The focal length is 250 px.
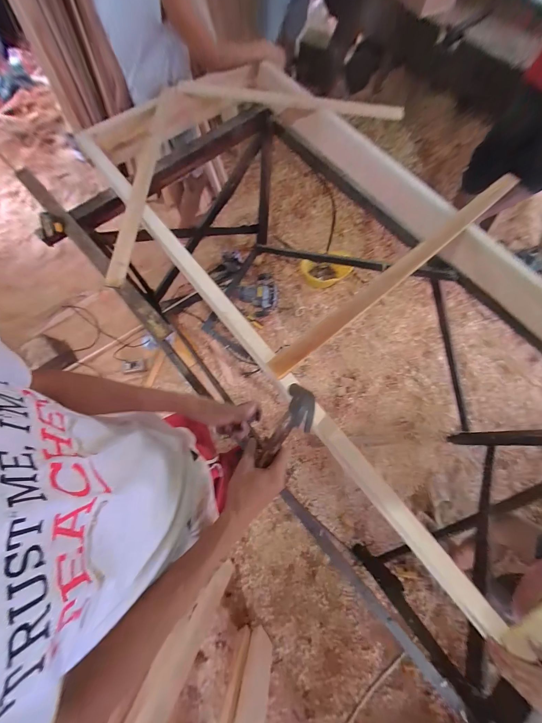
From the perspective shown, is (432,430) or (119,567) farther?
(432,430)

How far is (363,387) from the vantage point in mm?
1504

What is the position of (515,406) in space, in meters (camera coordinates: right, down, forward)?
(1.432, 0.262, 1.500)

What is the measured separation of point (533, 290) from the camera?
2.405 ft

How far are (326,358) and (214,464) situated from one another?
1.12 metres

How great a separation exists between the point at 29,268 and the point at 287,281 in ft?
5.72

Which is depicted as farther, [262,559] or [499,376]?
[499,376]

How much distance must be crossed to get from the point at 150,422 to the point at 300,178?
1.88m

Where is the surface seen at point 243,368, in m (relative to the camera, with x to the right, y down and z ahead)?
(-0.165, 0.042, 1.569)

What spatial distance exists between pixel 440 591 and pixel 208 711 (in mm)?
1181

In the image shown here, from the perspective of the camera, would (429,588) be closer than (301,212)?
Yes

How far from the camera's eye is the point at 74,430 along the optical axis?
0.32 m

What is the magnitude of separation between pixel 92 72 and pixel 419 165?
82.78 inches

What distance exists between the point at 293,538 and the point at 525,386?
5.229 ft

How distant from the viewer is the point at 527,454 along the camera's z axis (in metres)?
1.42

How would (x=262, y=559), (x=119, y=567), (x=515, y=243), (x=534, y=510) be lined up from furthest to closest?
(x=515, y=243), (x=534, y=510), (x=262, y=559), (x=119, y=567)

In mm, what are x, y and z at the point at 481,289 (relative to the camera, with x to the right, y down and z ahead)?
(683, -234, 827)

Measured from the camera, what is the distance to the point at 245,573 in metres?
1.25

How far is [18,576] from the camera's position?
0.598 feet

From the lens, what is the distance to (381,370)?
1.56 meters

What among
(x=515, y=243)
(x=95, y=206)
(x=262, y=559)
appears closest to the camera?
(x=95, y=206)

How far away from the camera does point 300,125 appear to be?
933 mm

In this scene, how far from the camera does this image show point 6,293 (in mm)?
1683
